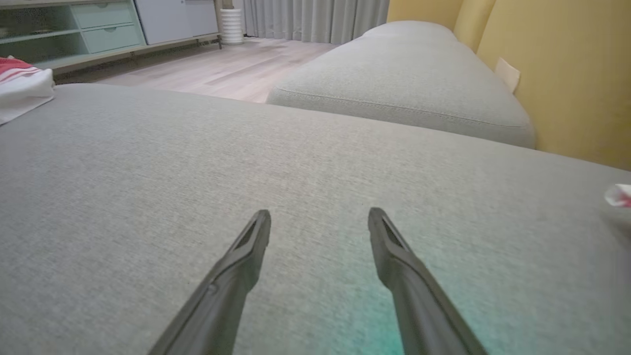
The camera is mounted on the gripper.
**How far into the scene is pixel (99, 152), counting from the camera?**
Roughly 197 mm from the viewpoint.

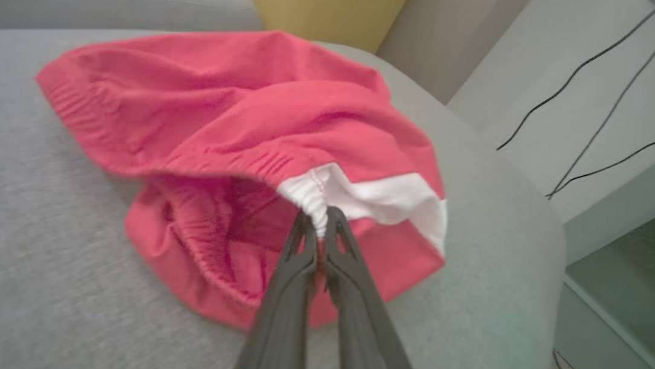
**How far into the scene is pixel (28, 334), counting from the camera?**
Roughly 99 mm from the viewpoint.

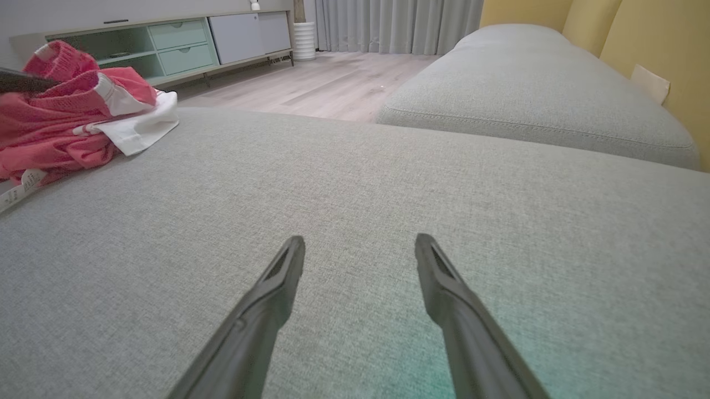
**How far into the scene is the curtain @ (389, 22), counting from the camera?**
Roughly 3270 mm from the viewpoint.

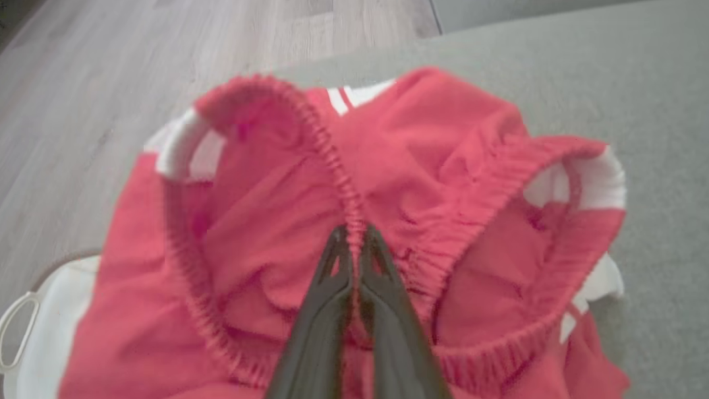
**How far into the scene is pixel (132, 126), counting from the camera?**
Roughly 905 mm from the viewpoint.

